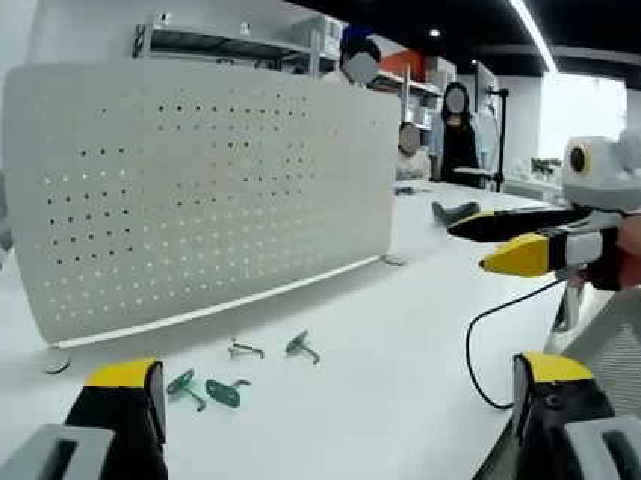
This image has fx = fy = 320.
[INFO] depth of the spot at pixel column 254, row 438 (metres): 0.265
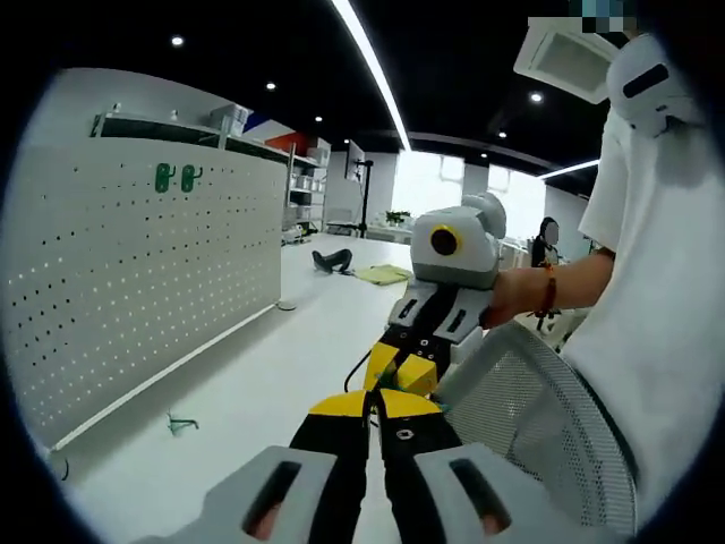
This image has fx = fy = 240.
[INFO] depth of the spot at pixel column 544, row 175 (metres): 4.142
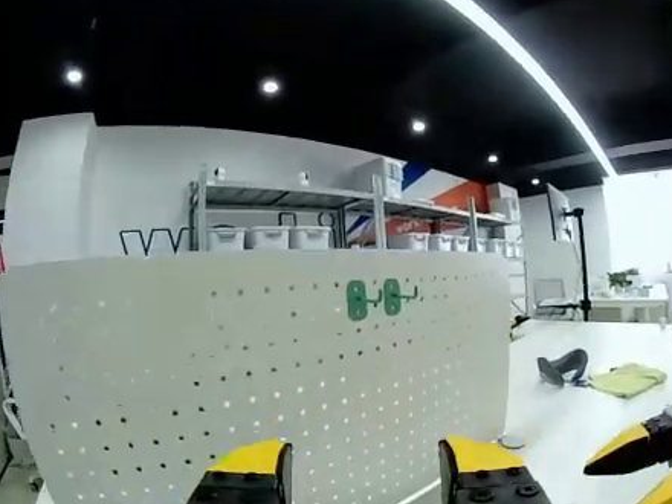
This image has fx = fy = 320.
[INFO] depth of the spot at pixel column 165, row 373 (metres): 0.239
